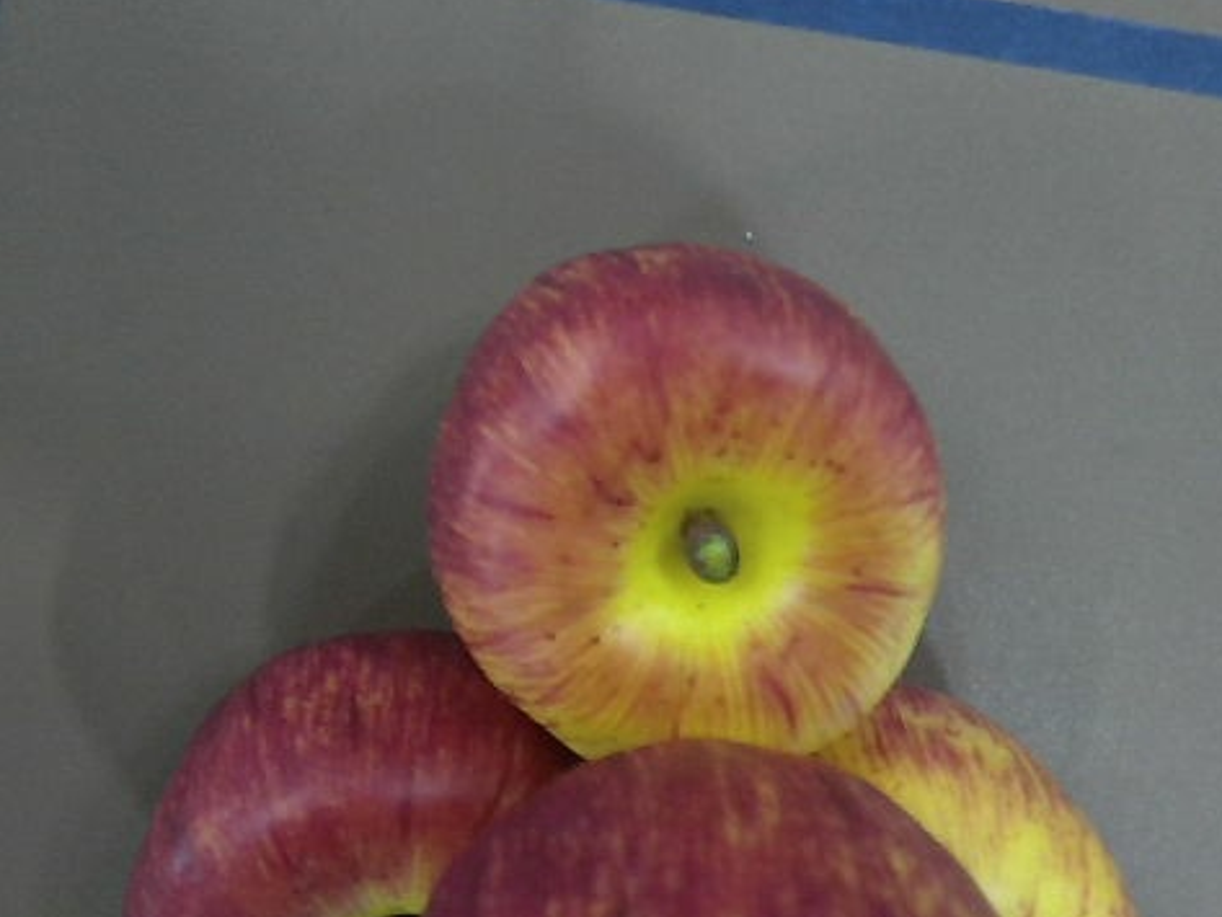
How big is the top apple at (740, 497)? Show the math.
Actual span ≈ 6.3 cm
Endpoints: (429, 505), (941, 493)
Span in the image = √((941 − 429)² + (505 − 493)²) = 512 px
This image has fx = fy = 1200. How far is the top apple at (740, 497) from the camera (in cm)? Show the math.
Depth = focal length × actual span ÷ span in the image = 1200 × 6.3 ÷ 512 = 14.8 cm
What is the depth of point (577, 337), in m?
0.140
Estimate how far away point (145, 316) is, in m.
0.192
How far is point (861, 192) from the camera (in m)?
0.197
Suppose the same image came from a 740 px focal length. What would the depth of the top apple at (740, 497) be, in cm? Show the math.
Depth = focal length × actual span ÷ span in the image = 740 × 6.3 ÷ 512 = 9.1 cm
